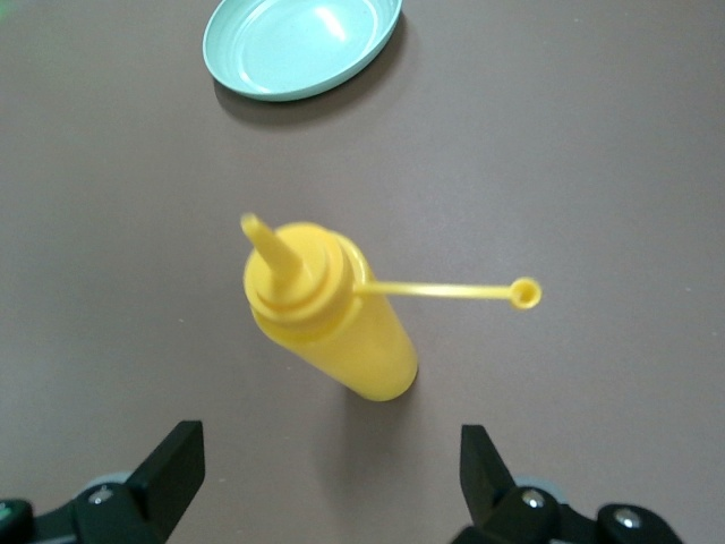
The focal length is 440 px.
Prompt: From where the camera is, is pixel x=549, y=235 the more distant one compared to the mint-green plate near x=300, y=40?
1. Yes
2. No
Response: 2

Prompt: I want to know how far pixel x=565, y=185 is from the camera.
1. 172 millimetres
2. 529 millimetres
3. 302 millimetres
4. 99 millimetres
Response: 3

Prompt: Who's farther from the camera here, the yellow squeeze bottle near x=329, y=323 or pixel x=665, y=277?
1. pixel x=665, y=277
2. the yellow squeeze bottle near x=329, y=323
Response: 1

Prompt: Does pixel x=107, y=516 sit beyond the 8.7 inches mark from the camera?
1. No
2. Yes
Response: 1

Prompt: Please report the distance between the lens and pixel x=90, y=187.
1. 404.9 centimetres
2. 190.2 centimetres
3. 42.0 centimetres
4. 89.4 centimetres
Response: 3

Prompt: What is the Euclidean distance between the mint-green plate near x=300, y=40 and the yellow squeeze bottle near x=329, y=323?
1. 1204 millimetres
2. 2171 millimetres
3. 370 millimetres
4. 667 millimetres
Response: 3

